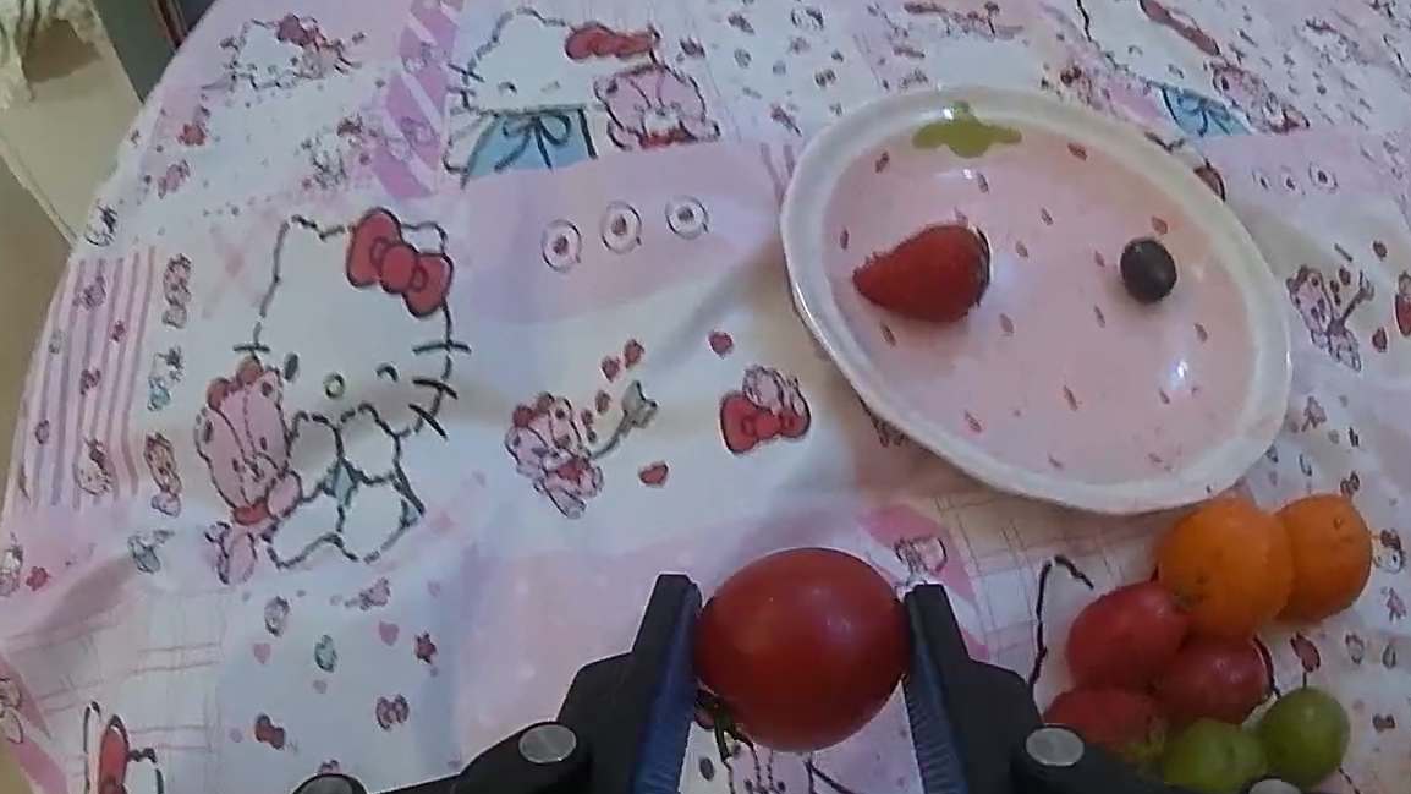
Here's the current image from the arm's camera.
(1) Using a heat-style depth colormap where near is light and far is dark, would the red tomato near column 802, row 640 or the strawberry near column 931, row 275 be the lighter patch? Choose the red tomato near column 802, row 640 or the strawberry near column 931, row 275.
A. the strawberry
B. the red tomato
Solution: B.
(2) If the camera panned left, would the strawberry near column 931, row 275's distance from the centre of the view grow?
A. no
B. yes
Solution: B.
